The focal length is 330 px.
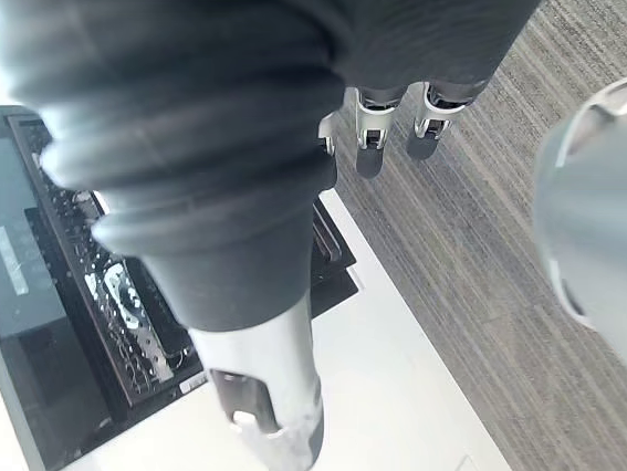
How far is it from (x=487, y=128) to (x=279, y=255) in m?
0.626

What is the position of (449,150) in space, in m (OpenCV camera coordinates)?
(0.252, -0.157, 0.632)

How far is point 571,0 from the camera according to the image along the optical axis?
456mm

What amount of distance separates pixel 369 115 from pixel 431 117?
34 mm

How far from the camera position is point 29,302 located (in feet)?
1.385

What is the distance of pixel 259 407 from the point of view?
0.065 metres

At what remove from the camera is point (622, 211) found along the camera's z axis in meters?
0.163

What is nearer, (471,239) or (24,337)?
(24,337)

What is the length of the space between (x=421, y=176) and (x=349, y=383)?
42.8 cm

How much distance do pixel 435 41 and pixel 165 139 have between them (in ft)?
0.174

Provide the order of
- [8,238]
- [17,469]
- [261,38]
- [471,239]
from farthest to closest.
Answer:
[471,239] > [8,238] > [17,469] > [261,38]

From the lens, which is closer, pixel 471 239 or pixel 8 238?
pixel 8 238

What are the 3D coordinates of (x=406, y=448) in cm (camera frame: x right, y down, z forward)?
(17.5, 40.3, 63.4)

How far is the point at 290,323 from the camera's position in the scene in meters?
0.069

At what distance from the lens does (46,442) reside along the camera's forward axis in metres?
0.364

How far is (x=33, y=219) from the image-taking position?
0.476m

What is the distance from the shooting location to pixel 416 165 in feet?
2.247

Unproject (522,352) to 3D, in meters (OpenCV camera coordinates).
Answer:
(0.384, 0.215, 0.626)

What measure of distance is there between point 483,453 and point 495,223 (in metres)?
0.493

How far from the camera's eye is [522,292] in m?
0.604

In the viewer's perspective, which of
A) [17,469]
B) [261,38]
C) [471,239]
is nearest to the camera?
[261,38]

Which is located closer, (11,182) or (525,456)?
(11,182)
